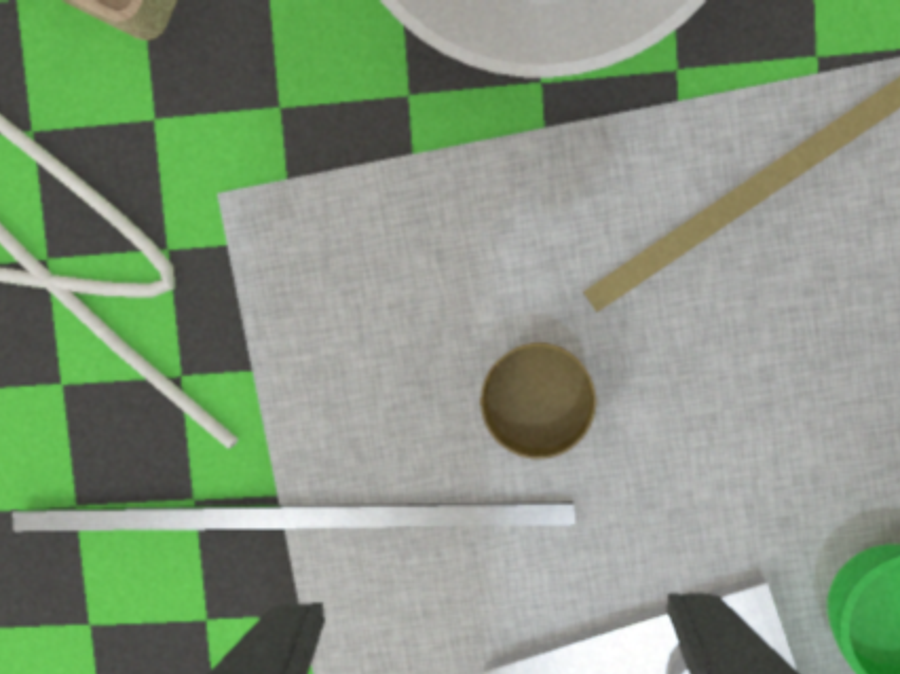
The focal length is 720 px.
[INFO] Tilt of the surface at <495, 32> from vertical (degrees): 42
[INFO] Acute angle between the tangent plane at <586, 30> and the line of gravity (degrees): 42
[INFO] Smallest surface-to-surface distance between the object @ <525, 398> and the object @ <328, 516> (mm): 23
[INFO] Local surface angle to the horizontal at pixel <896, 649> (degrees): 0
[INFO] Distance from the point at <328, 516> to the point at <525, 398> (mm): 98
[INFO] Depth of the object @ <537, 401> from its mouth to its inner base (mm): 19
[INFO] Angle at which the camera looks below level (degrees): 82
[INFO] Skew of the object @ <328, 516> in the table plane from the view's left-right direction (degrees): 2
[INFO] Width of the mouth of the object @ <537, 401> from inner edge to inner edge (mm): 43
